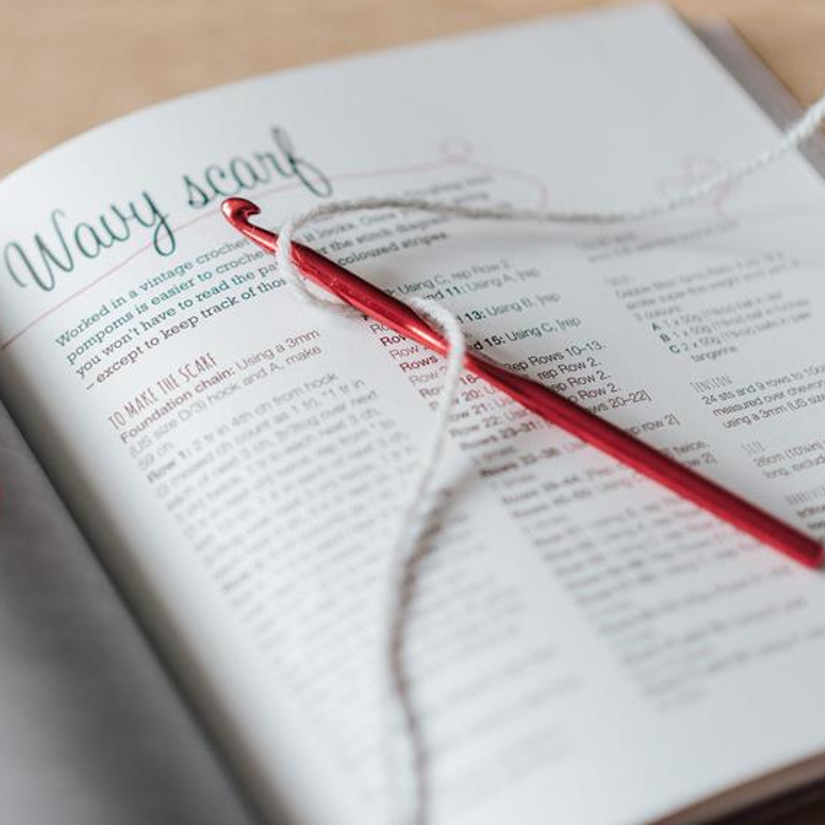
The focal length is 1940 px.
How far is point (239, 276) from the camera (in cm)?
41.9
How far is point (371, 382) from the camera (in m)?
0.402
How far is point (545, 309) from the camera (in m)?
0.419
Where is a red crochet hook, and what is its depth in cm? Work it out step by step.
Pixel: (535, 398)
Edge pixels: (222, 210), (822, 563)
Size in pixels = sqrt((822 - 222)^2 + (563 - 210)^2) = 696 px
Real size ≈ 14.0 cm
Distance = focal length * real size / size in pixels = 1940 * 14.0 / 696 = 39.0 cm
